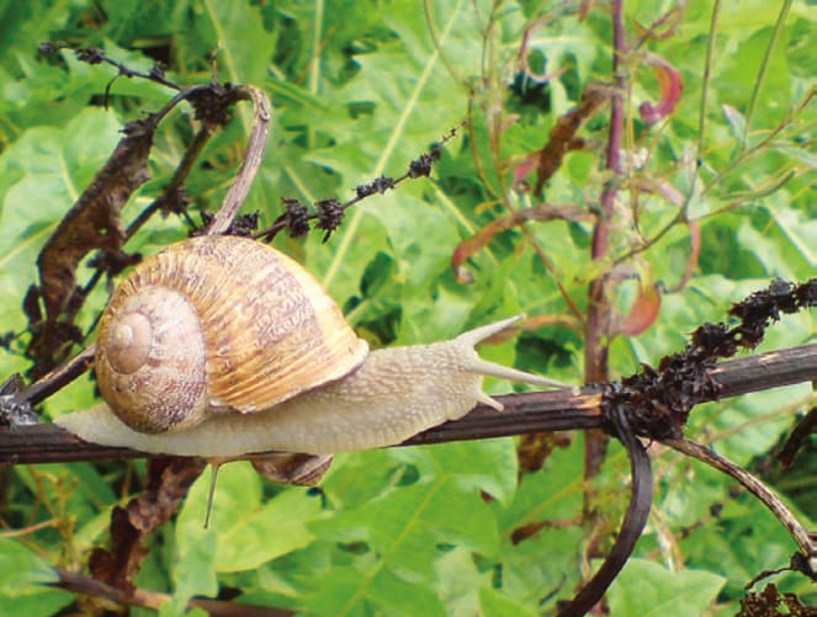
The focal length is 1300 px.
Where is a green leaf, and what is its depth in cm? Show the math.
Pixel: (244, 520)
Opposite edges: (178, 524), (318, 515)
Apparent span = √((318 - 178)² + (524 - 515)²) = 140 px
Real span ≈ 2.1 cm
Distance = focal length × real span / apparent span = 1300 × 2.1 / 140 = 19.5 cm
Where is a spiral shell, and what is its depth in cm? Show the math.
Pixel: (218, 335)
Opposite edges: (97, 355), (341, 315)
Apparent span = √((341 - 97)² + (355 - 315)²) = 247 px
Real span ≈ 2.9 cm
Distance = focal length × real span / apparent span = 1300 × 2.9 / 247 = 15.3 cm
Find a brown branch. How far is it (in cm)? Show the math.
Pixel: (248, 161)
Opposite edges: (222, 233), (265, 94)
Apparent span = √((265 - 222)² + (233 - 94)²) = 145 px
Real span ≈ 1.8 cm
Distance = focal length × real span / apparent span = 1300 × 1.8 / 145 = 16.1 cm
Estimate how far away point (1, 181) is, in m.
0.213
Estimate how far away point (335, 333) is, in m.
0.158
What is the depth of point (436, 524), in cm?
18.4
